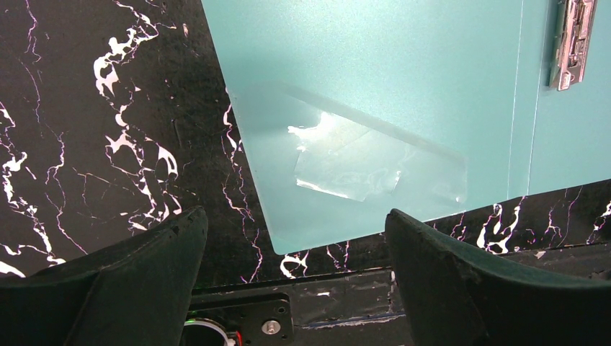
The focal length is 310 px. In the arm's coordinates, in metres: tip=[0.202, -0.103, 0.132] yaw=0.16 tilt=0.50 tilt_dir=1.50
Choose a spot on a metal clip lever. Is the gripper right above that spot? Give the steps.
Metal clip lever: at (563, 71)
Where the gripper would land: (279, 143)
Offset right in the image ≈ 0.231 m
Offset up in the image ≈ 0.057 m
Image right, in the arm's axes = (cos(yaw), sin(yaw)) = (cos(0.16), sin(0.16)) = (0.987, 0.159)
Image up, in the arm's axes = (-sin(yaw), cos(yaw)) = (-0.159, 0.987)
Move = offset right * image right + offset up * image up = 0.231 * (0.987, 0.159) + 0.057 * (-0.159, 0.987) = (0.219, 0.093) m
New position = tip + move = (0.202, -0.103) + (0.219, 0.093) = (0.421, -0.010) m
Distance to move = sqrt(0.219^2 + 0.093^2) = 0.238 m
Lined up (within 0.02 m)? 0.238 >= 0.02, so no
